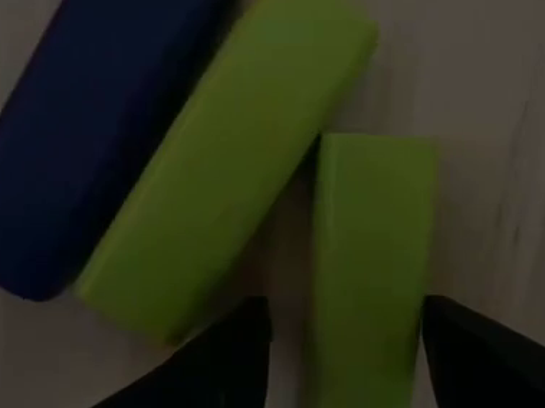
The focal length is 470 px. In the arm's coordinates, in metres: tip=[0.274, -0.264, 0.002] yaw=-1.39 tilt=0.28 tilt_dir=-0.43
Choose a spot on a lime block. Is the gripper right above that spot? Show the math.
Lime block: at (368, 290)
Where the gripper would land: (346, 318)
Gap right in the image ≈ 0.001 m
Gap up in the image ≈ 0.010 m
Image right, in the arm's axes = (cos(yaw), sin(yaw)) = (cos(-1.39), sin(-1.39)) = (0.180, -0.984)
Image up, in the arm's axes = (-sin(yaw), cos(yaw)) = (0.984, 0.180)
Move = gap right × image right + gap up × image up = 0.001 × (0.180, -0.984) + 0.010 × (0.984, 0.180) = (0.010, 0.001) m
New position = tip + move = (0.274, -0.264) + (0.010, 0.001) = (0.284, -0.263) m
Length of the move = √(0.010² + 0.001²) = 0.010 m
Lined up (within 0.02 m)? 0.010 < 0.02, so yes
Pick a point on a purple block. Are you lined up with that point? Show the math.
Purple block: at (78, 124)
Where the gripper would land: (346, 318)
Gap right in the image ≈ -0.053 m
Gap up in the image ≈ 0.043 m
Image right, in the arm's axes = (cos(yaw), sin(yaw)) = (cos(-1.39), sin(-1.39)) = (0.180, -0.984)
Image up, in the arm's axes = (-sin(yaw), cos(yaw)) = (0.984, 0.180)
Move = gap right × image right + gap up × image up = -0.053 × (0.180, -0.984) + 0.043 × (0.984, 0.180) = (0.033, 0.060) m
New position = tip + move = (0.274, -0.264) + (0.033, 0.060) = (0.307, -0.204) m
Length of the move = √(0.033² + 0.060²) = 0.068 m
Lined up (within 0.02 m)? 0.068 ≥ 0.02, so no
